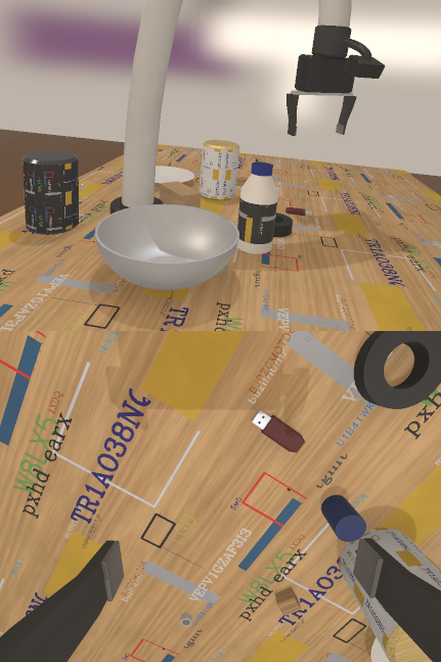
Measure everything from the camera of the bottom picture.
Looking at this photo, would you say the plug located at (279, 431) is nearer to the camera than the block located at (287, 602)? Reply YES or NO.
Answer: YES
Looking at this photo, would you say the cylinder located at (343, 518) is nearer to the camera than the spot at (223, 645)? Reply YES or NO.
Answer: YES
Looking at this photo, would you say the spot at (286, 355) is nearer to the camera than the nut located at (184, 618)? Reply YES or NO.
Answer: YES
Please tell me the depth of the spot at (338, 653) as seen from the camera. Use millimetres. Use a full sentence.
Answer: From where the picture was taken, the spot at (338, 653) is about 370 mm away.
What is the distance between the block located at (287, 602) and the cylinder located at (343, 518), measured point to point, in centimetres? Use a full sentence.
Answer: A string stretched from the block located at (287, 602) to the cylinder located at (343, 518) would measure 12.0 cm.
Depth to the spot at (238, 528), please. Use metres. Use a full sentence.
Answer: The estimated depth of the spot at (238, 528) from the camera is 0.300 m.
